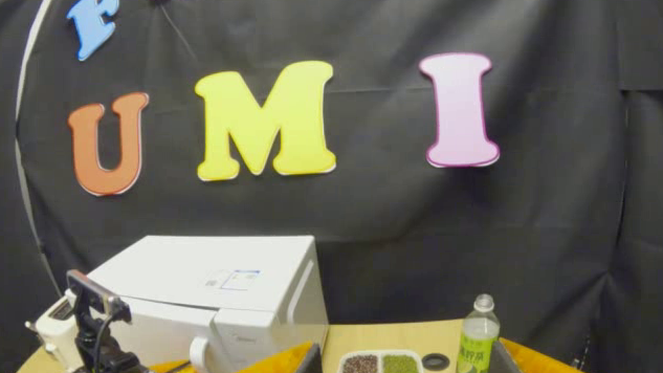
camera to point (575, 22) distance pls
Use centimeters.

Looks like 61.0 centimetres.

camera to point (203, 65) distance pls
Use centimeters.

Looks like 77.4 centimetres.

camera to point (305, 3) distance pls
Use centimeters.

Looks like 73.9 centimetres.

camera to point (485, 60) distance pls
Use centimeters.

Looks like 68.6 centimetres.

